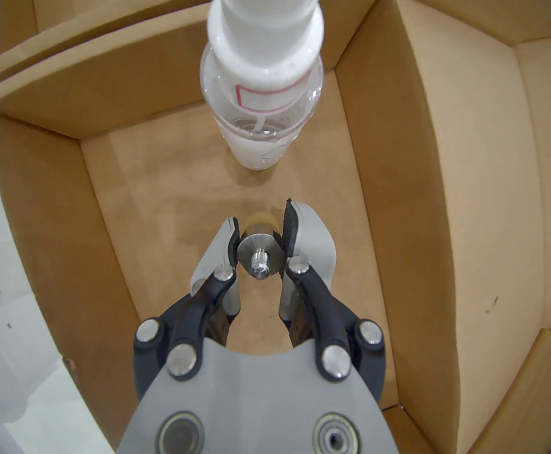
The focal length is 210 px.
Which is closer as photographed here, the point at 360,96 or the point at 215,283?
the point at 215,283

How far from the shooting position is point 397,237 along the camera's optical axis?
14.1 cm

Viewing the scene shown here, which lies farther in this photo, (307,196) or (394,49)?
(307,196)

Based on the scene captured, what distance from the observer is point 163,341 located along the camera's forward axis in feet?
0.222

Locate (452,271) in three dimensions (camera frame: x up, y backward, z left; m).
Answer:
(-0.028, -0.107, -0.100)

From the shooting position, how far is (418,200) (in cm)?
11.6

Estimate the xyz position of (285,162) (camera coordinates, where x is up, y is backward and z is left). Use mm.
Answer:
(45, -159, -12)

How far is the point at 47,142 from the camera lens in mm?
122

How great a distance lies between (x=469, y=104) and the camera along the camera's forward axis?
0.362ft

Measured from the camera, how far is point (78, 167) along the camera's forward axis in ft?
0.472

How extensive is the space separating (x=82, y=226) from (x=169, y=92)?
107mm

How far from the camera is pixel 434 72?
9.6 cm

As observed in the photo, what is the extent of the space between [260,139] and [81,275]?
14.2 cm

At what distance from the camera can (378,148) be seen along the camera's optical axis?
0.441 ft

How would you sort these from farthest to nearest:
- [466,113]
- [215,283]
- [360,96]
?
1. [360,96]
2. [466,113]
3. [215,283]

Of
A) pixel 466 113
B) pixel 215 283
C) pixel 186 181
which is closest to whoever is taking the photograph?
pixel 215 283

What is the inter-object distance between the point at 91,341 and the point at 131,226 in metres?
0.079

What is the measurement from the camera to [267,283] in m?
0.170

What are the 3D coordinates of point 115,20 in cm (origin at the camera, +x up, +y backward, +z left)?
(9.3, -8.5, 7.1)

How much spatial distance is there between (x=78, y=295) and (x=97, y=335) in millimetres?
29

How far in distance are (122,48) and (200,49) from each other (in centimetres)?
3.6

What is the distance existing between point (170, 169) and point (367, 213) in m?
0.159

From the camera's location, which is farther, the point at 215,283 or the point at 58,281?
the point at 58,281
